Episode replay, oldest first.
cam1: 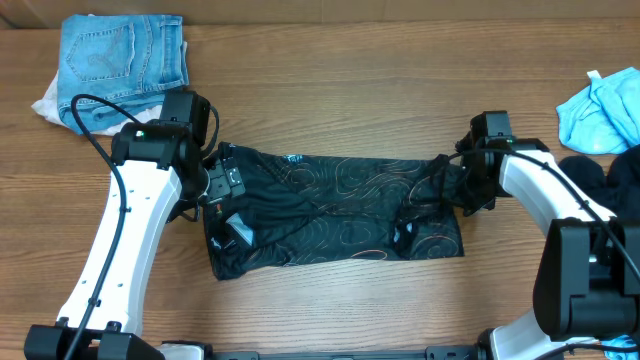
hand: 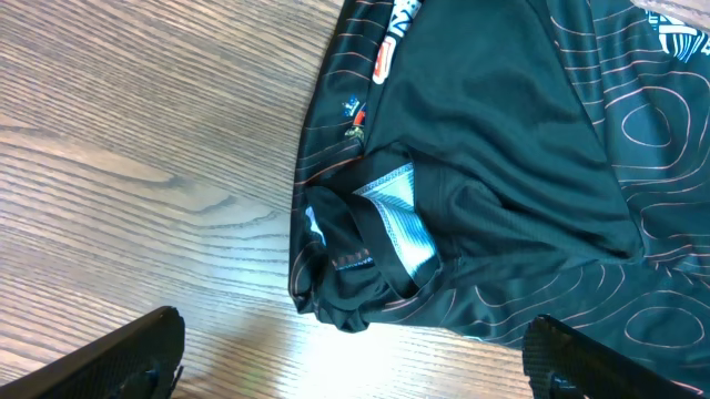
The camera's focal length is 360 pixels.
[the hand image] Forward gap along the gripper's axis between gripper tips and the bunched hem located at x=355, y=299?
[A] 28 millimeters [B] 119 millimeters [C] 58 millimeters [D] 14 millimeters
[B]
